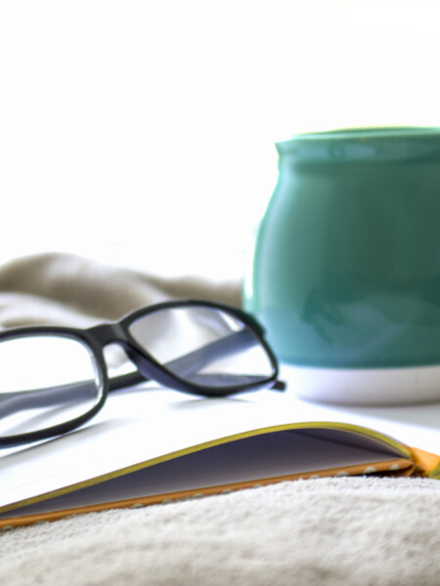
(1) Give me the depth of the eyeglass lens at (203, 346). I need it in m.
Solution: 0.452
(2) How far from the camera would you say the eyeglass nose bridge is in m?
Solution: 0.396
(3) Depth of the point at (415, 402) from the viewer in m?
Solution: 0.409
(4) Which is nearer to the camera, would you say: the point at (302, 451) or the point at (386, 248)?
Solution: point at (302, 451)
